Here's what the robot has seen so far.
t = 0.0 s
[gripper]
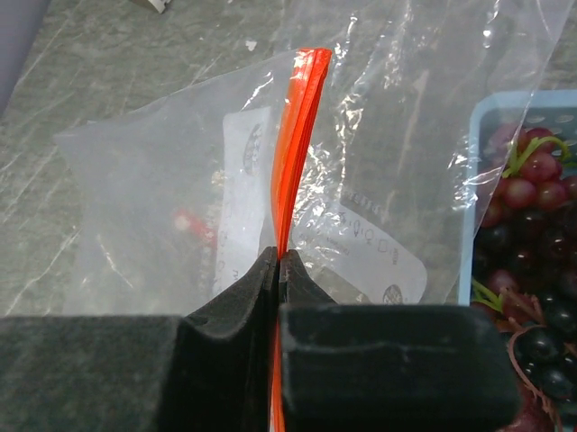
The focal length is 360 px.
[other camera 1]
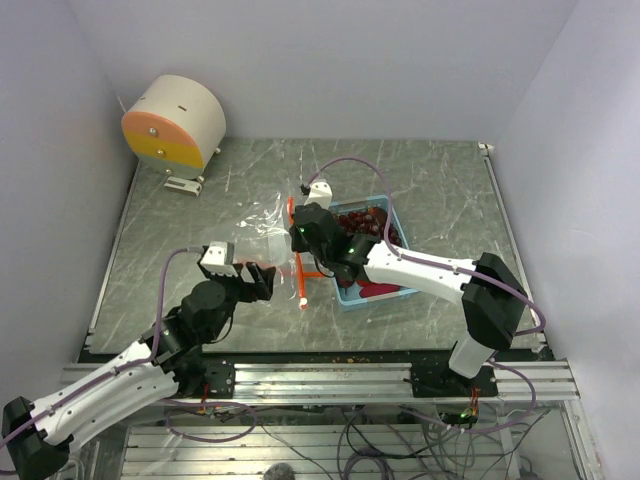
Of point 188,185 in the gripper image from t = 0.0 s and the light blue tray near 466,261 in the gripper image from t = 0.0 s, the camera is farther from point 188,185 in the gripper image from t = 0.0 s.
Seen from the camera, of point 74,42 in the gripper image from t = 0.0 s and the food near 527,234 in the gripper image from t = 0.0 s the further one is point 74,42 in the gripper image from t = 0.0 s.
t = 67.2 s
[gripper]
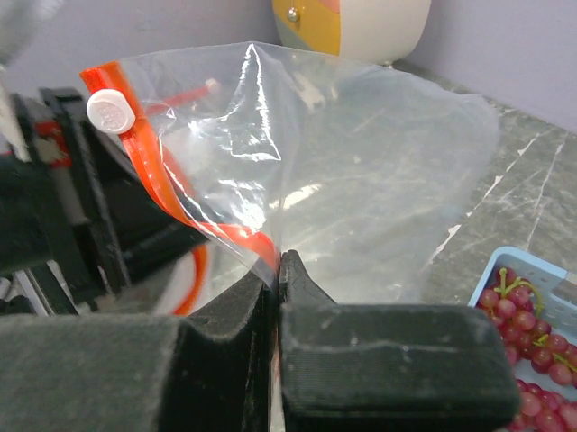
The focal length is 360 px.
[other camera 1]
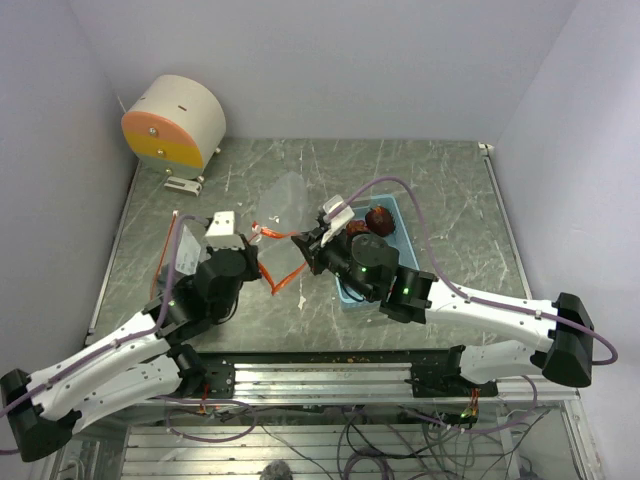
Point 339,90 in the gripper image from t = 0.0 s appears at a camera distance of 0.330 m.
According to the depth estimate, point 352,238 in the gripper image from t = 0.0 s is 0.300 m from the camera.
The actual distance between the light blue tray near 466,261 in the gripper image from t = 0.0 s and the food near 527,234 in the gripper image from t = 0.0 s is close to 0.050 m.
